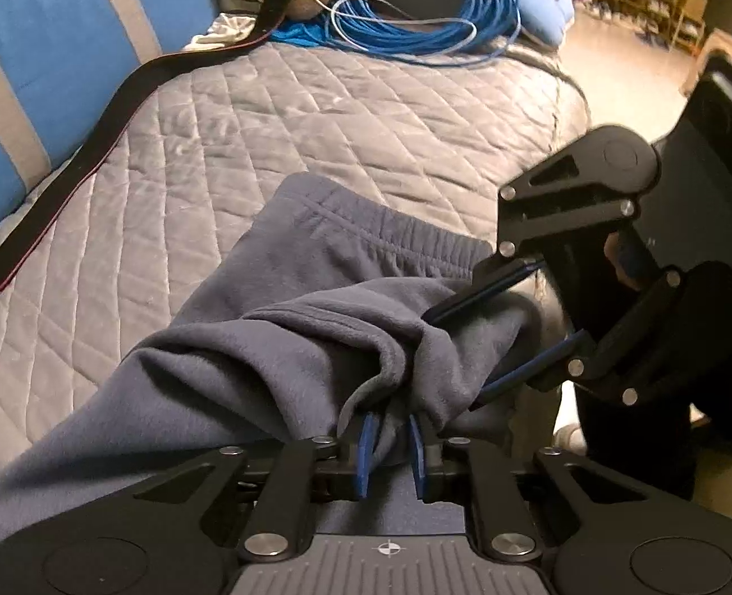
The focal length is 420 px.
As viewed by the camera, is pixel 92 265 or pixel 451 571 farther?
pixel 92 265

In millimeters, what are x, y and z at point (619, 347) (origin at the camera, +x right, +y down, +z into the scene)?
(103, 19, 148)

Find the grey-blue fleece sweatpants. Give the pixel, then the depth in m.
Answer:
[257, 362], 0.145 m

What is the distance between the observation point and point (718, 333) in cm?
13.5

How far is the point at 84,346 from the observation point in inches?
9.78

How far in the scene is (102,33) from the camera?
14.66 inches

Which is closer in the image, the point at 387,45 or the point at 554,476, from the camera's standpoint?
the point at 554,476

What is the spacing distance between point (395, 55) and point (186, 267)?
0.427 metres

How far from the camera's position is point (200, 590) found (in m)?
0.043

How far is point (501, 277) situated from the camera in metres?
0.173

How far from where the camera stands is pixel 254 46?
1.742ft

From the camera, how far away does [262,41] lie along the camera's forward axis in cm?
54.1

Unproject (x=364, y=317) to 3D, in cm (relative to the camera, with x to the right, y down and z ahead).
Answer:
(-0.1, 0.8, 16.7)

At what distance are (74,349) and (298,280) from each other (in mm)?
179

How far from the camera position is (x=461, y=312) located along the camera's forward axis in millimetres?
179

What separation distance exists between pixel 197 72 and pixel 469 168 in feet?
1.272

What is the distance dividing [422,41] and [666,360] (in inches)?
21.60

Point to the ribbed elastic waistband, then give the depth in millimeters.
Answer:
[392,232], 253 millimeters

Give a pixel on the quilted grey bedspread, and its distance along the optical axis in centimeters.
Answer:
(291, 131), 38.5 centimeters
